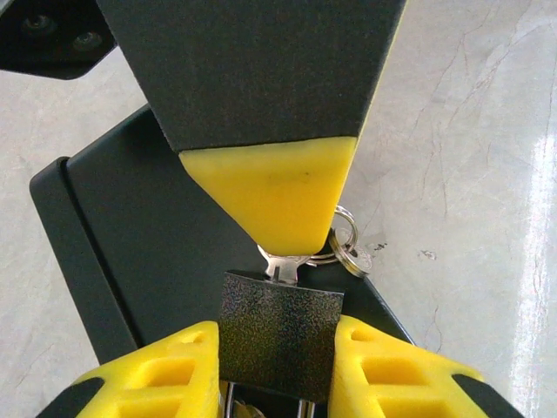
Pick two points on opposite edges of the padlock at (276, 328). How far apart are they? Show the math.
Actual size ~ 2.6 cm
Endpoints: (267, 390), (284, 284)
Size in pixels = sqrt((284 - 267)**2 + (390 - 284)**2) = 107 px
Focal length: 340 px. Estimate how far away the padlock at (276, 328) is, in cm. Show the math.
Depth = focal length * actual size / size in pixels = 340 * 2.6 / 107 = 8.3 cm
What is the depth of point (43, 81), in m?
0.387
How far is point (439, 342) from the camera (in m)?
0.244
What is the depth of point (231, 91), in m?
0.058
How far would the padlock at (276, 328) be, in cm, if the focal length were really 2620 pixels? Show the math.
Depth = focal length * actual size / size in pixels = 2620 * 2.6 / 107 = 63.7 cm
